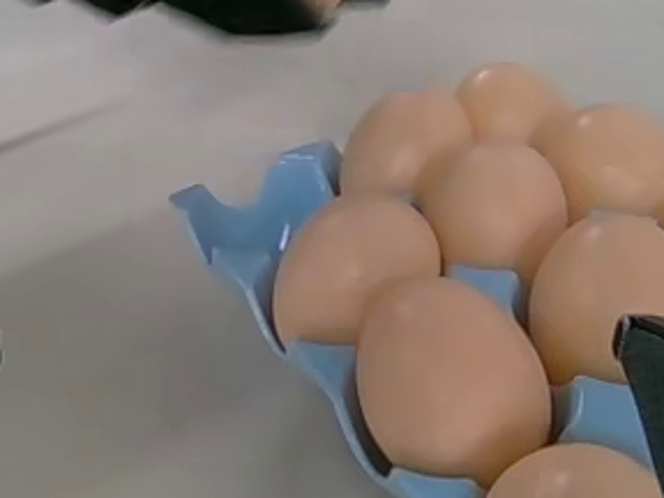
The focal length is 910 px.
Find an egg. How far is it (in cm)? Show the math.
Position in the image: (450, 379)
Edge pixels: (371, 432), (521, 332)
Size in the image = sqrt((521 - 371)**2 + (432 - 332)**2) = 180 px
Physical size ~ 4.0 cm
Distance = focal length * physical size / size in the image = 910 * 4.0 / 180 = 20.2 cm
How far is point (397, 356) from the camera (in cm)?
20.2
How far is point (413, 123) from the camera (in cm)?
28.5
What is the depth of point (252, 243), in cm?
26.9
